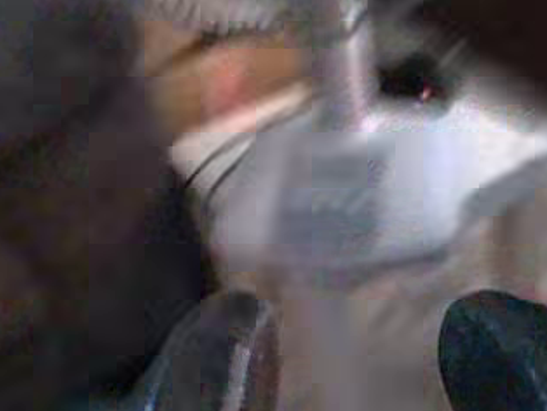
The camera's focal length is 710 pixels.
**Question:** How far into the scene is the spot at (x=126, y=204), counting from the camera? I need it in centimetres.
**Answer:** Seen from the camera, the spot at (x=126, y=204) lies at a depth of 86 cm.

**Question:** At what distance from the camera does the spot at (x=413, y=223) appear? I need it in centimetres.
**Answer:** Looking through the camera, the spot at (x=413, y=223) is about 64 cm away.

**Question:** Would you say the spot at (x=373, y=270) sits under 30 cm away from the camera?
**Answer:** no

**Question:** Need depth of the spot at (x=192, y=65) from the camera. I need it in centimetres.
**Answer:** The distance from the camera to the spot at (x=192, y=65) comes out to 92 cm.

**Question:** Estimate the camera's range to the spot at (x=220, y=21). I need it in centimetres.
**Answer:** Relative to the camera, the spot at (x=220, y=21) sits at a depth of 54 cm.

